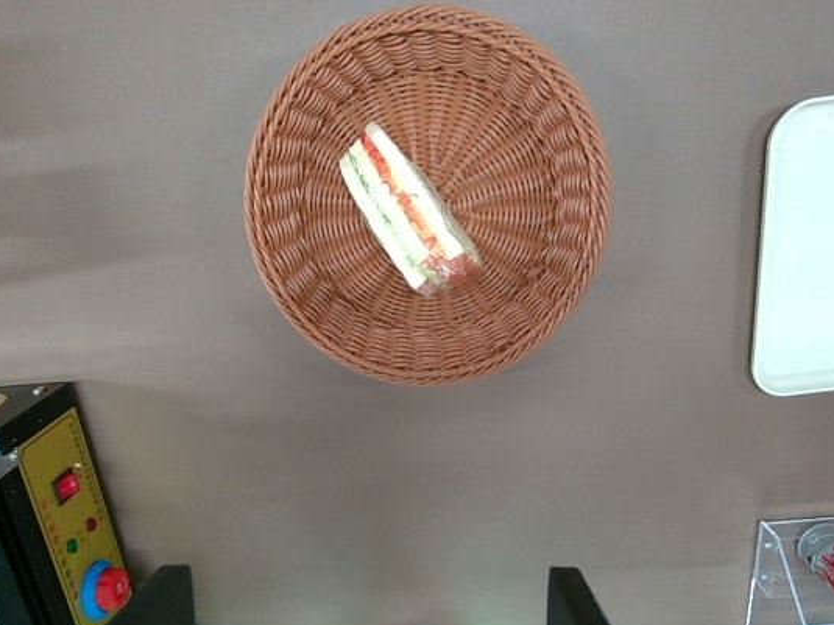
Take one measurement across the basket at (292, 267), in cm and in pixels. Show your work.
Real size ≈ 28.9 cm
Edges: (252, 248), (601, 143)
Size in the image = √((601 - 252)² + (248 - 143)²) = 364 px
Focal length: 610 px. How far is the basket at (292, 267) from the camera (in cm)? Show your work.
Depth = focal length · real size / size in the image = 610 · 28.9 / 364 = 48.4 cm
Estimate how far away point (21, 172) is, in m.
0.53
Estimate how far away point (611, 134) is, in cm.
51.3
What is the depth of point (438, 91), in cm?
49.2
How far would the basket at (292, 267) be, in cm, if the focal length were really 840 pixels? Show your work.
Depth = focal length · real size / size in the image = 840 · 28.9 / 364 = 66.7 cm
